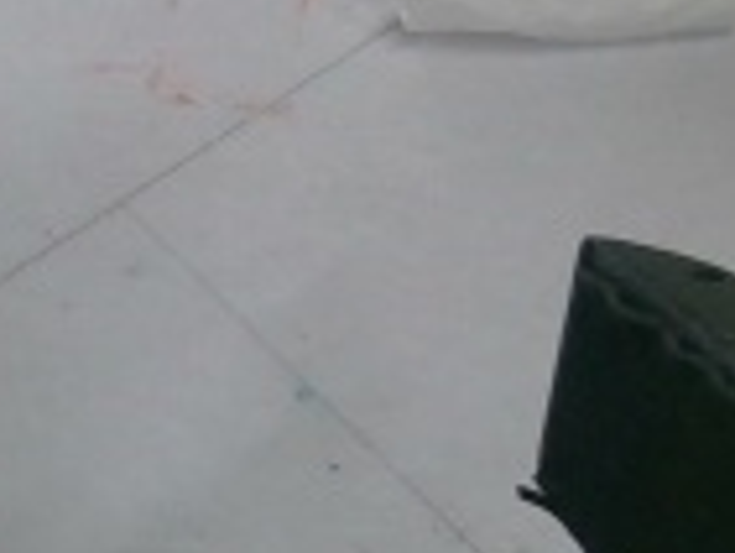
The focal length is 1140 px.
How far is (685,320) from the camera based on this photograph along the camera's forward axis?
9.8cm

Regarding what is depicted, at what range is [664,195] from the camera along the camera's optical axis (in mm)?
194

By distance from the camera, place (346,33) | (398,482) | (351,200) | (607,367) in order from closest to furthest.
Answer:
(607,367)
(398,482)
(351,200)
(346,33)

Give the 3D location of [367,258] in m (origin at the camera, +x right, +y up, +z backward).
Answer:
(-0.001, 0.003, -0.179)

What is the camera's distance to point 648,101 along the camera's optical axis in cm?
20.6

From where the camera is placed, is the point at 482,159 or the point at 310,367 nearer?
the point at 310,367

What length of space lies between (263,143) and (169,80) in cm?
2.0

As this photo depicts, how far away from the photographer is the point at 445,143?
0.637ft

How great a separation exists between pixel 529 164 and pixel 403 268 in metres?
0.030

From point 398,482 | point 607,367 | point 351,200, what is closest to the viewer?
point 607,367

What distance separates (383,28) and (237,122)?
0.109 feet

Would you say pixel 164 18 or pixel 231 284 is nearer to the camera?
pixel 231 284

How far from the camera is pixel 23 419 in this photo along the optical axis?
6.03 inches

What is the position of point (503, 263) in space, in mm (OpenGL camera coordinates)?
(20, 2, -182)

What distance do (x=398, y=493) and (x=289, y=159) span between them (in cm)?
6.0

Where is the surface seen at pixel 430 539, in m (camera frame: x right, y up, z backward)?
(0.008, -0.035, -0.154)

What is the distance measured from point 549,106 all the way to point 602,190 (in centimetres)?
1.8

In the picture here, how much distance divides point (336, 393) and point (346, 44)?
0.068 m

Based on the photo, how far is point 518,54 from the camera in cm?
20.7

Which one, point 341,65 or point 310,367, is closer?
point 310,367

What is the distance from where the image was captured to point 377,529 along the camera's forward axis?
15.4cm

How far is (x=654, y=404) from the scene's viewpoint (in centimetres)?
10.0

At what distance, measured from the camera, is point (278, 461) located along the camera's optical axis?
15.7 centimetres
